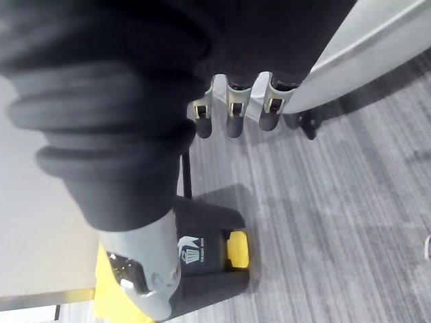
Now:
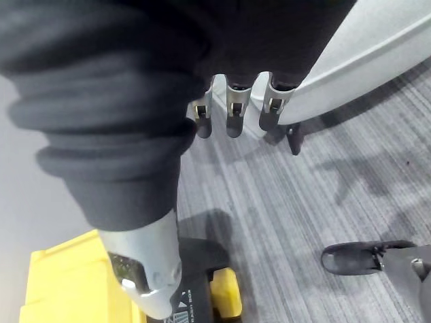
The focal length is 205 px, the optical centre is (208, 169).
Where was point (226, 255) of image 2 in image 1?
[243, 221]
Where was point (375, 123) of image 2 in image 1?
[391, 110]
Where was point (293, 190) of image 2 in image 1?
[304, 172]
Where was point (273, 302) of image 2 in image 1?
[274, 262]
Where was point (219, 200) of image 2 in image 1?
[243, 177]
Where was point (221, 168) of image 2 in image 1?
[247, 149]
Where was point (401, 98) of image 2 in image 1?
[423, 85]
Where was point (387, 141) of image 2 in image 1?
[400, 129]
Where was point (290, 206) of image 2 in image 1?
[299, 186]
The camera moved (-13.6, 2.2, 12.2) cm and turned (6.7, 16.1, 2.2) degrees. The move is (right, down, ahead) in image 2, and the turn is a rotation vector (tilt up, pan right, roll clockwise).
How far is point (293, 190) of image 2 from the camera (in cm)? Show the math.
Same point in image 1: (304, 172)
Lens distortion: small
Corrected for the turn = (304, 172) rotated by (-6.7, -16.1, -2.2) degrees = (241, 193)
Disparity in x = 241 - 293 = -52 px
Pixels from centre = 241 - 208 = 33 px
Depth = (focal length · move right - pixels from centre · move ahead) / disparity = (205 · (-13.6) - 33 · 12.2) / (-52) = (-2788 - 402.6) / (-52) = -3190.6 / (-52) = 61.4 cm
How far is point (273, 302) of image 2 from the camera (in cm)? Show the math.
Same point in image 1: (274, 262)
Lens distortion: small
Corrected for the turn = (274, 262) rotated by (-6.7, -16.1, -2.2) degrees = (220, 285)
Disparity in x = 220 - 273 = -53 px
Pixels from centre = 220 - 208 = 12 px
Depth = (focal length · move right - pixels from centre · move ahead) / disparity = (205 · (-13.6) - 12 · 12.2) / (-53) = (-2788 - 146.4) / (-53) = -2934.4 / (-53) = 55.4 cm
